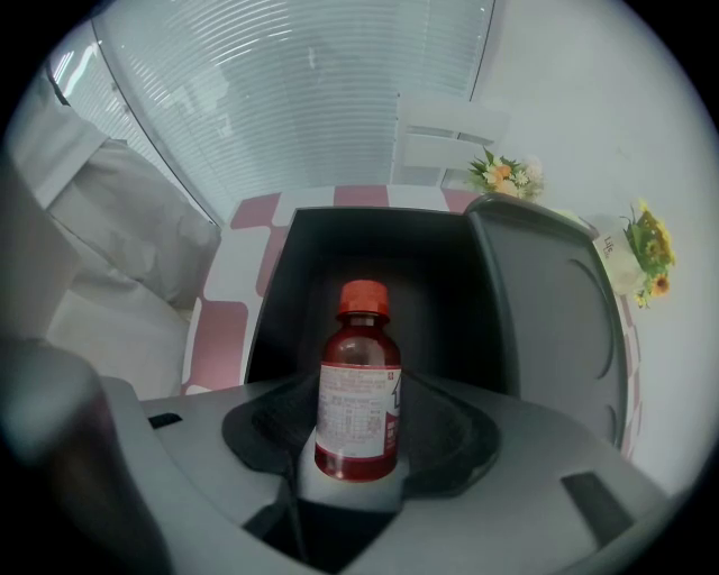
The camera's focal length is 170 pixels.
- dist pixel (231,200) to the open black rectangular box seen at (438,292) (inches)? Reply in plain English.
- Just about 30.7 in.
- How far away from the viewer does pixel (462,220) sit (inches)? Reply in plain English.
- 3.8 in or so.
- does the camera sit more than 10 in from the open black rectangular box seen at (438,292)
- no
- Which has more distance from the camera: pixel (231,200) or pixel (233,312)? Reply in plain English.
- Pixel (231,200) sits farther back.
